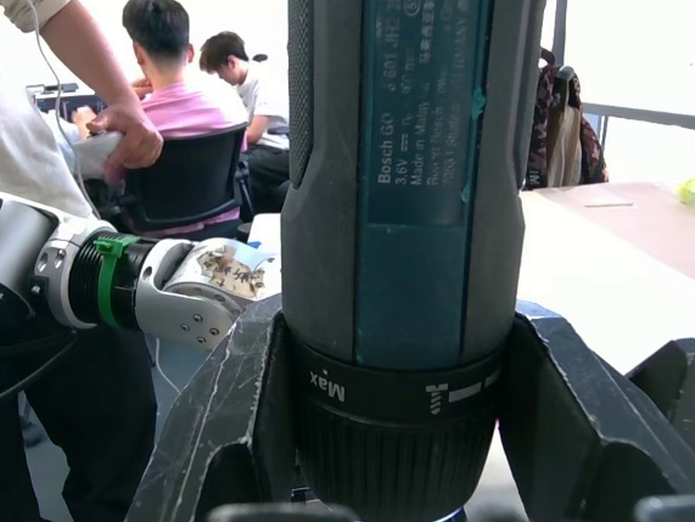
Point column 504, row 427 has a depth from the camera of 8.2 cm.
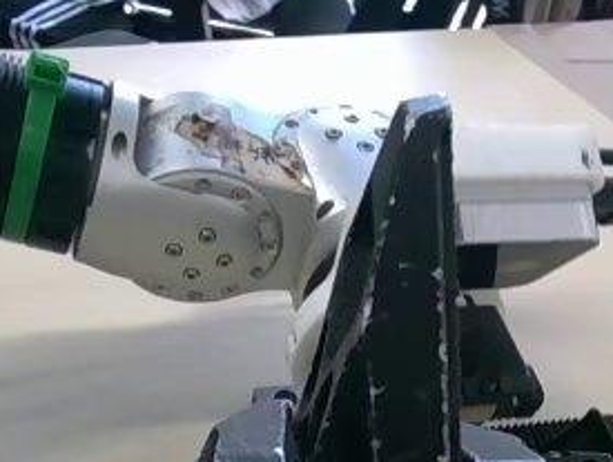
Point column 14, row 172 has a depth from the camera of 24.5 cm.
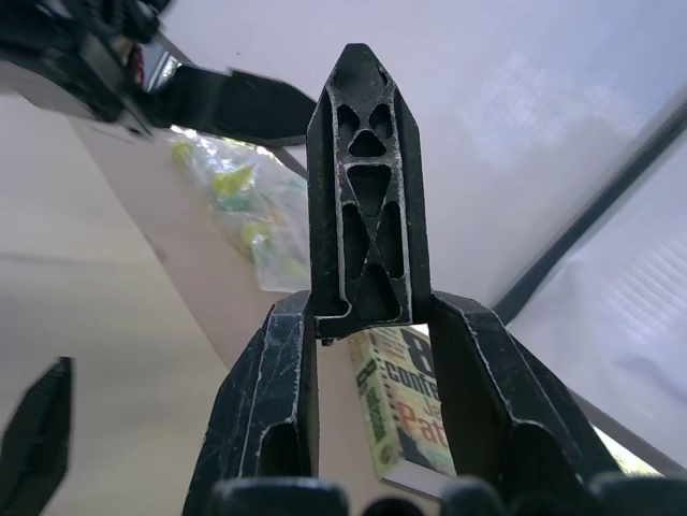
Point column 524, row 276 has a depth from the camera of 69.0 cm.
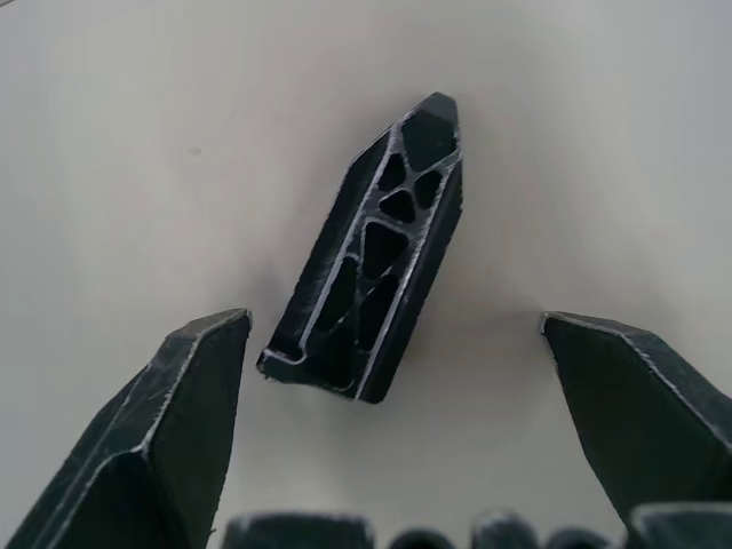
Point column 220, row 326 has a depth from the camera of 8.2 cm.
